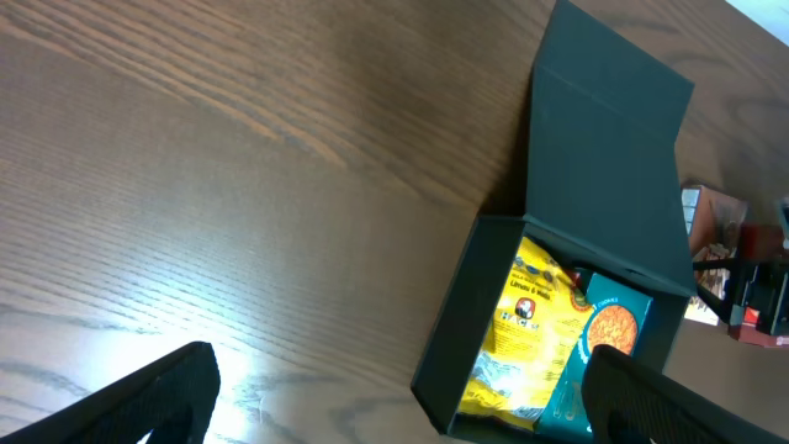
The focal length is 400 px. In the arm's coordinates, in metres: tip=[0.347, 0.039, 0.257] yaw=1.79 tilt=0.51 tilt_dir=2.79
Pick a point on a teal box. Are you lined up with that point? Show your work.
Teal box: at (620, 304)
Where the gripper would land: (307, 251)
Gap right in the picture ≈ 0.292 m
Gap up in the picture ≈ -0.051 m
Picture right, in the arm's axes = (cos(yaw), sin(yaw)) = (cos(1.79), sin(1.79)) = (-0.217, 0.976)
Picture up, in the arm's axes = (-sin(yaw), cos(yaw)) = (-0.976, -0.217)
Move = gap right × picture right + gap up × picture up = 0.292 × (-0.217, 0.976) + (-0.051) × (-0.976, -0.217) = (-0.014, 0.296) m
New position = tip + move = (0.347, 0.039) + (-0.014, 0.296) = (0.333, 0.335) m
Length of the move = √((-0.014)² + 0.296²) = 0.296 m
Lined up (within 0.02 m)? 0.296 ≥ 0.02, so no
